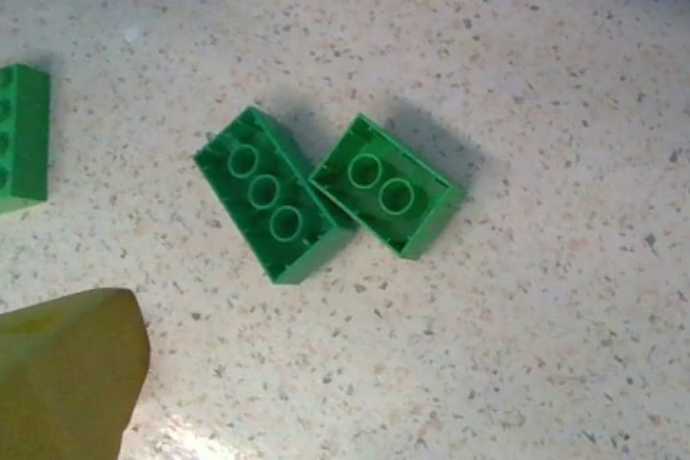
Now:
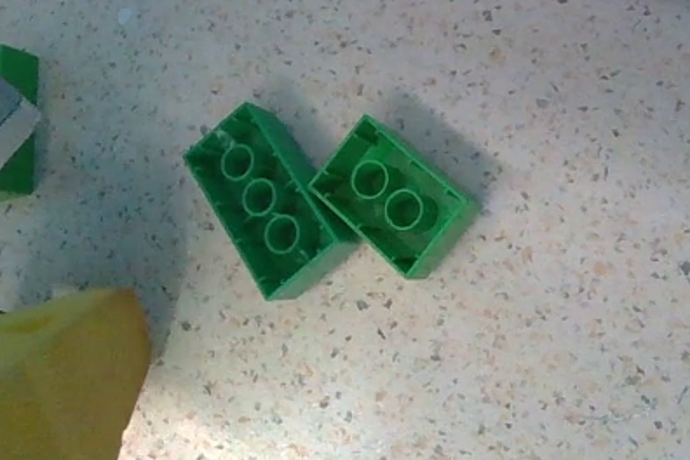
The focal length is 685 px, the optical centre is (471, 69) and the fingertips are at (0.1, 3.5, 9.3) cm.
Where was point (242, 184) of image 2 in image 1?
[247, 181]
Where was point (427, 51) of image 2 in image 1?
[414, 57]
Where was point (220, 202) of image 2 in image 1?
[228, 198]
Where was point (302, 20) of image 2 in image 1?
[298, 32]
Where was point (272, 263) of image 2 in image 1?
[277, 251]
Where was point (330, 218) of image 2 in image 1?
[329, 207]
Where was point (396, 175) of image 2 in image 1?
[388, 167]
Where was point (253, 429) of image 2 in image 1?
[262, 407]
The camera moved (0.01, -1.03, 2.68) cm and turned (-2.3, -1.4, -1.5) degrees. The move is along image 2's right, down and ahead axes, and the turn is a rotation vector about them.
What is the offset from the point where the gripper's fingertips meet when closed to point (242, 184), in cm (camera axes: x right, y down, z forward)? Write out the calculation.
Match in image 1: (247, 181)
Lens distortion: small
With the camera's turn undone = (247, 181) rotated by (2.3, 1.4, 1.5) degrees = (264, 147)
Disparity in y = 147 - 184 = -37 px
Pixels from centre = 147 - 69 = 78 px
Depth = (focal length · move down - pixels from centre · move ahead) / disparity = (685 · (-1.03) - 78 · 2.68) / (-37) = (-705.55 - 209.04) / (-37) = -914.59 / (-37) = 24.7 cm
Right of the camera = (x - centre x) · depth / focal length = (242 - 471) · 24.7 / 685 = -8.3 cm
Down from the camera = (y - centre y) · depth / focal length = (184 - 69) · 24.7 / 685 = 4.1 cm
Offset = (right, down, depth) - fingertips = (-8.3, 4.1, 24.7) - (0.1, 3.5, 9.3) = (-8.4, 0.6, 15.4) cm
Between the fingers? no
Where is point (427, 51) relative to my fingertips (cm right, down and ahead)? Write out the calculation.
Match in image 1: (414, 57)
Lens distortion: small
With the camera's turn undone = (414, 57) rotated by (2.3, 1.4, 1.5) degrees = (431, 28)
Disparity in y = 28 - 51 = -23 px
Pixels from centre = 28 - 69 = -41 px
Depth = (focal length · move down - pixels from centre · move ahead) / disparity = (685 · (-1.03) - (-41) · 2.68) / (-23) = (-705.55 - (-109.88)) / (-23) = -595.67 / (-23) = 25.9 cm
Right of the camera = (x - centre x) · depth / focal length = (427 - 471) · 25.9 / 685 = -1.7 cm
Down from the camera = (y - centre y) · depth / focal length = (51 - 69) · 25.9 / 685 = -0.7 cm
Offset = (right, down, depth) - fingertips = (-1.7, -0.7, 25.9) - (0.1, 3.5, 9.3) = (-1.8, -4.2, 16.6) cm
Between the fingers? no
